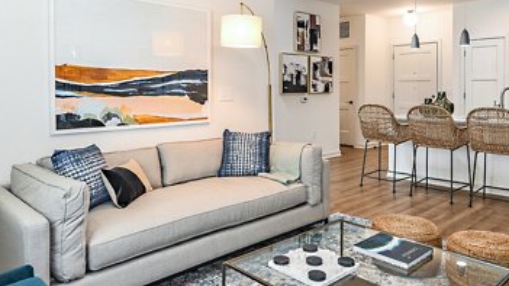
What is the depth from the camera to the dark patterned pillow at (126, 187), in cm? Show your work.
Opposite edges: (104, 168), (129, 205)
True span across the view ≈ 29.0 cm
Span in pixels = √((129 - 104)² + (205 - 168)²) = 45 px
Focal length ≈ 420 px
Distance from the camera = focal length · true span / span in pixels = 420 · 29.0 / 45 = 270.7 cm
